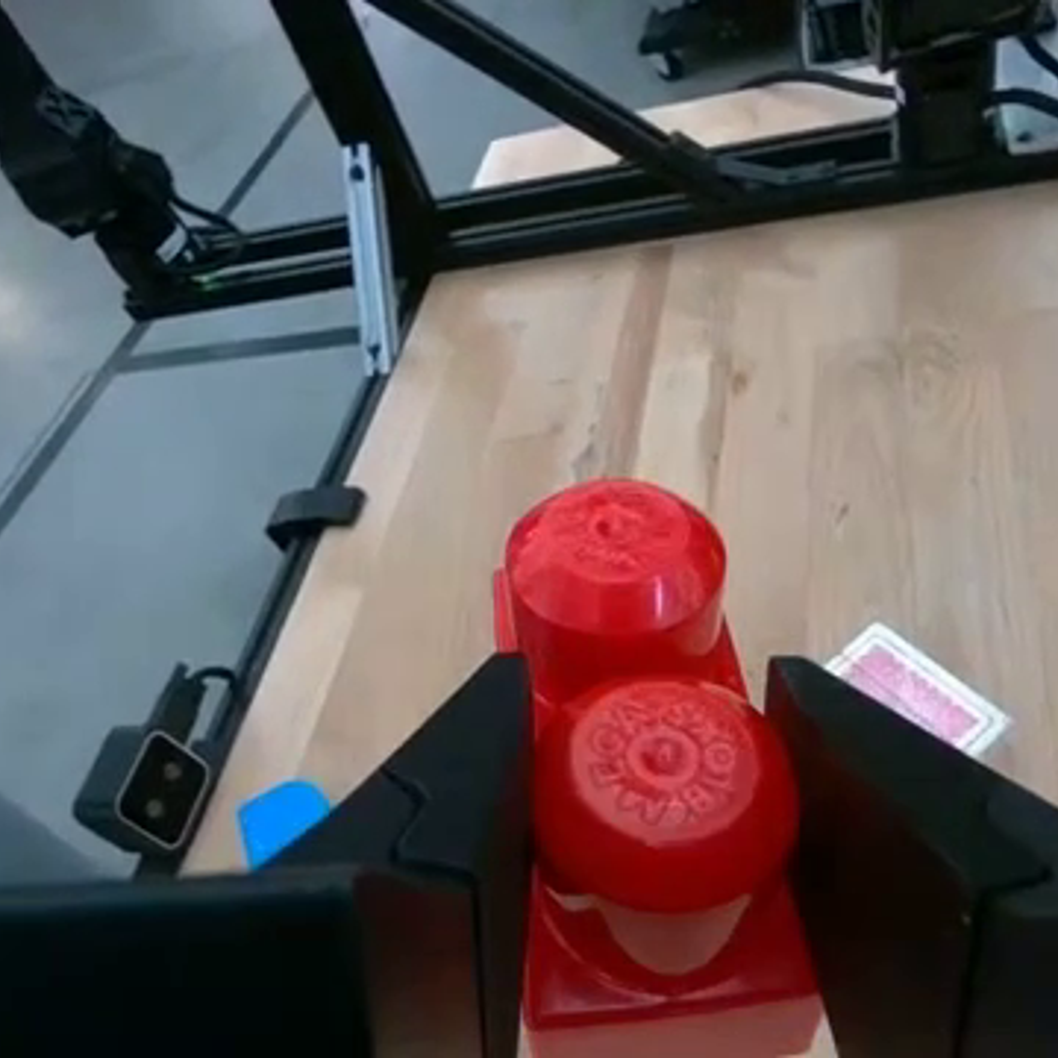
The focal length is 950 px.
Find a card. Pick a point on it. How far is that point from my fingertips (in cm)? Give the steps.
Where the fingertips would meet: at (660, 699), depth ≈ 10.9 cm
Card: at (880, 662), depth ≈ 38.0 cm
Forward = object depth − fingertip depth = 38.0 − 10.9 = 27.1 cm
Right of the fingertips ≈ 11.4 cm
Down from the fingertips ≈ 3.1 cm
Total distance = √(forward² + right² + down²) = √(27.1² + 11.4² + 3.1²) = 29.6 cm
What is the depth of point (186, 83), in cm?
371.0
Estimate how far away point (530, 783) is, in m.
0.074
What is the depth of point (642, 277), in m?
0.630
